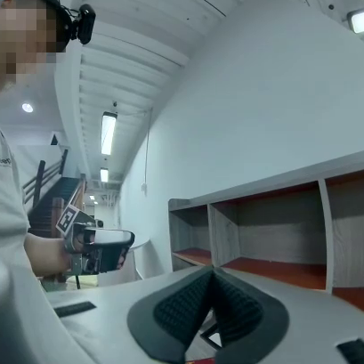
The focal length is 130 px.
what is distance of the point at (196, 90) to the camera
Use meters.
0.815
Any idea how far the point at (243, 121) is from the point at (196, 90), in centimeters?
54.3
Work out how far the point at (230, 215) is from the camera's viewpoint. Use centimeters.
41.7
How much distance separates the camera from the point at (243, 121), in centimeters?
45.2
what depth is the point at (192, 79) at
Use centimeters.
91.6
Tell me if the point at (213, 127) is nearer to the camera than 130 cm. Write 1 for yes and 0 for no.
1
